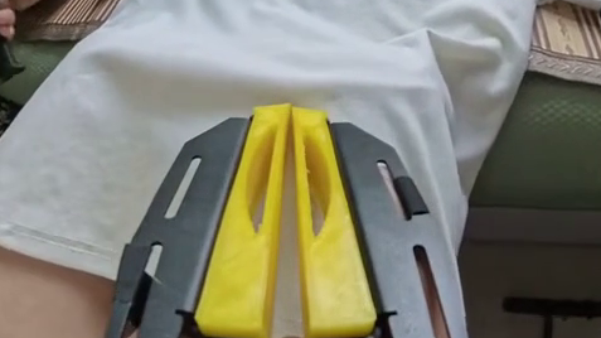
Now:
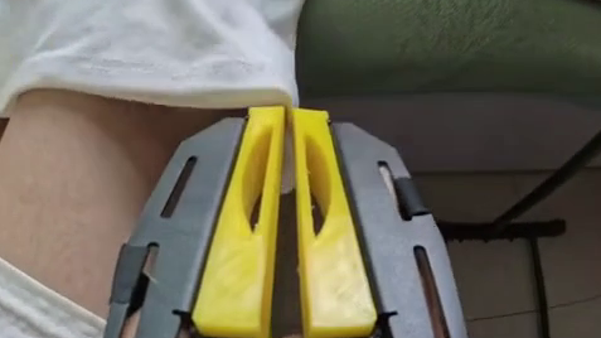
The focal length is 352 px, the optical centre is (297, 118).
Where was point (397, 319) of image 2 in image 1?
on the gripper
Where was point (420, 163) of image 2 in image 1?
[540, 238]
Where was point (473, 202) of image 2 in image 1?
[581, 276]
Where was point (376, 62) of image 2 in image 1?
[560, 190]
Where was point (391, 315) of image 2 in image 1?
on the gripper
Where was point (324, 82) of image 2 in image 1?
[500, 203]
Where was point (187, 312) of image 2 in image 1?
on the gripper
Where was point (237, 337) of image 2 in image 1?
on the gripper
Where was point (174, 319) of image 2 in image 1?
on the gripper
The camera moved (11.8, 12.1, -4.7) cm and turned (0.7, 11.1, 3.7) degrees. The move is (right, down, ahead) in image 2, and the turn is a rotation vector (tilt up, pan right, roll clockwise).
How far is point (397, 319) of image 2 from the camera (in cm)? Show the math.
Match in image 1: it moves with the camera, so can't triangulate
Depth by eye ≈ 5.9 cm
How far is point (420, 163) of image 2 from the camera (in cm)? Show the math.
Match in image 1: (540, 238)
Lens distortion: too large to triangulate
Depth by eye ≈ 69.8 cm
